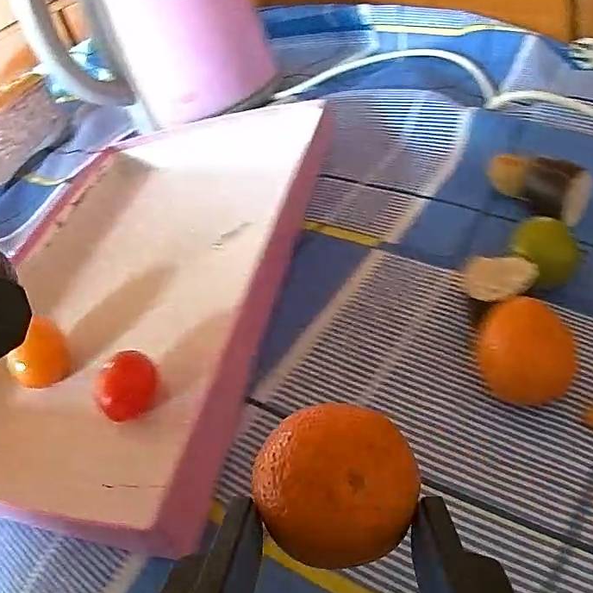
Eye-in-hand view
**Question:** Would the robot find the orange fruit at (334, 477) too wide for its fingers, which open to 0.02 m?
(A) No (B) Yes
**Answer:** (B)

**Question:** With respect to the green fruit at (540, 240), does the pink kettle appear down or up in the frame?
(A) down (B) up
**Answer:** (B)

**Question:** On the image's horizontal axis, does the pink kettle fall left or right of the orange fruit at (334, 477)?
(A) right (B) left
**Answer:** (B)

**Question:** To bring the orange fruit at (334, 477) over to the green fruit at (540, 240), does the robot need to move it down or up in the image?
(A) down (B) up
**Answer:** (B)

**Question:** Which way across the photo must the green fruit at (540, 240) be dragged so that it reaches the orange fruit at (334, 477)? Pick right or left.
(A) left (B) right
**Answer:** (A)

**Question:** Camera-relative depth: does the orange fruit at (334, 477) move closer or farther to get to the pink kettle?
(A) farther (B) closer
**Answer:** (A)

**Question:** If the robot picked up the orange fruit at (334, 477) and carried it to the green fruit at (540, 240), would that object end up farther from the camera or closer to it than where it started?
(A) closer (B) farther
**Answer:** (B)

